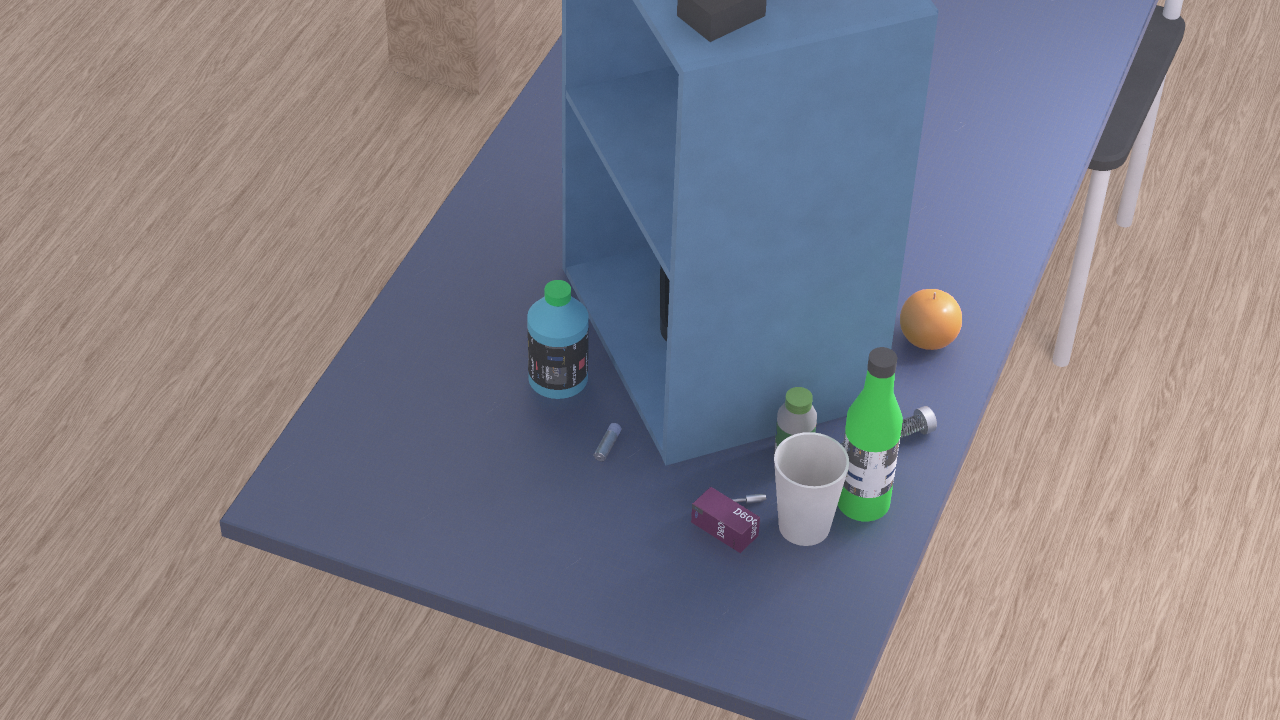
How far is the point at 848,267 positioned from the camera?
2.583 m

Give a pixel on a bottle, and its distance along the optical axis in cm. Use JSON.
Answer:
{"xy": [872, 441], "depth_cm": 255.7}

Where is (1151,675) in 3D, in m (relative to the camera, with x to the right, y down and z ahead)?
(0.758, 0.468, 3.531)

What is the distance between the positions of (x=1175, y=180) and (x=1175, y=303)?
323 mm

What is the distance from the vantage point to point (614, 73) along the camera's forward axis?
271.9 cm

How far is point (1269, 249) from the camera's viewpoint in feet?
13.735

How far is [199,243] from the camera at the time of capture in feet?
13.566

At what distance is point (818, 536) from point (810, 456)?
88mm

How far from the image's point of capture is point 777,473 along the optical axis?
2559 millimetres

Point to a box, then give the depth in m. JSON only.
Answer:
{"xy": [725, 519], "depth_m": 2.605}

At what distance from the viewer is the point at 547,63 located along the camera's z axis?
3.202m

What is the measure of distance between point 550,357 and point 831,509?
0.377 meters

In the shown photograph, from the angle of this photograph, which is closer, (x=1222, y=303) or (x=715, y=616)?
(x=715, y=616)

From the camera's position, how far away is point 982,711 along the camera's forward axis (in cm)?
347.9

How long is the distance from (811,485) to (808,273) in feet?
0.798

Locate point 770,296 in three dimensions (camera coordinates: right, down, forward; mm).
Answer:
(141, -68, 2568)

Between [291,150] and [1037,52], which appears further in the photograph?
[291,150]

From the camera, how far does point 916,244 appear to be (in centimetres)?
296.9
